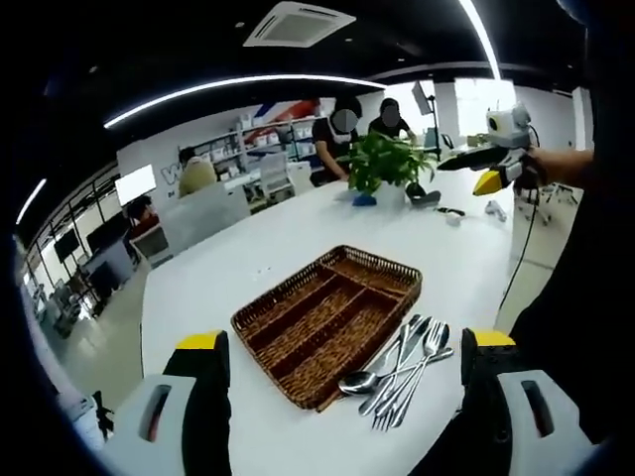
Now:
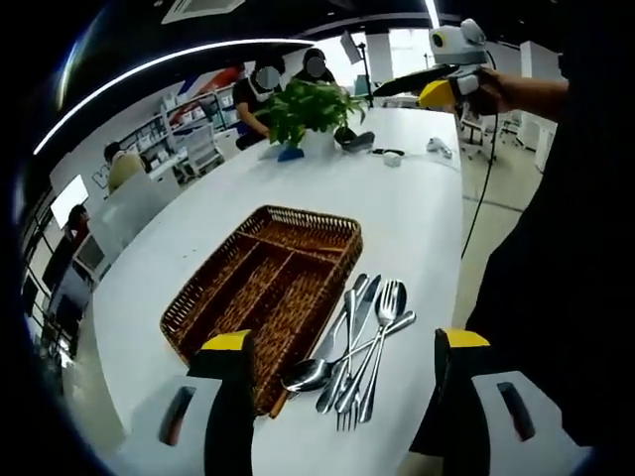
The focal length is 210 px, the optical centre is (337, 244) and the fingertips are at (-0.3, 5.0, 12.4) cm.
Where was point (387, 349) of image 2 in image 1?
[426, 373]
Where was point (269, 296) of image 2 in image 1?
[339, 318]
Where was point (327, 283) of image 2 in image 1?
[390, 316]
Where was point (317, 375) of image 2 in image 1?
[368, 384]
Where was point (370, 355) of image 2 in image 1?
[412, 376]
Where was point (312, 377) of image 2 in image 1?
[363, 384]
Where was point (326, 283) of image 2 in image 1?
[390, 315]
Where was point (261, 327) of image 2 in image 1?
[326, 341]
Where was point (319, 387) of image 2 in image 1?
[368, 392]
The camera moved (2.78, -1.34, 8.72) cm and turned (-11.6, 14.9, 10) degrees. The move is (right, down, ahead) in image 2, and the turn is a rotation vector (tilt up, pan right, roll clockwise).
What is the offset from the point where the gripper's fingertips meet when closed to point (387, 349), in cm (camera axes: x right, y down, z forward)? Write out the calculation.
Same point in image 1: (426, 373)
Lens distortion: too large to triangulate
Depth: about 24.9 cm
Right of the camera: about 6.6 cm
Down from the camera: about 14.0 cm
Offset = (right, down, depth) - fingertips = (6.6, 14.0, 24.9) - (-0.3, 5.0, 12.4) = (6.9, 9.0, 12.5) cm
Would closing now pinch that exact spot? no
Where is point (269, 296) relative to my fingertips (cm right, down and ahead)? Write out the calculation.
Same point in image 1: (339, 318)
Lens distortion: too large to triangulate
Depth: about 30.5 cm
Right of the camera: about -10.5 cm
Down from the camera: about 8.0 cm
Offset = (right, down, depth) - fingertips = (-10.5, 8.0, 30.5) - (-0.3, 5.0, 12.4) = (-10.2, 3.0, 18.1) cm
Would closing now pinch that exact spot? no
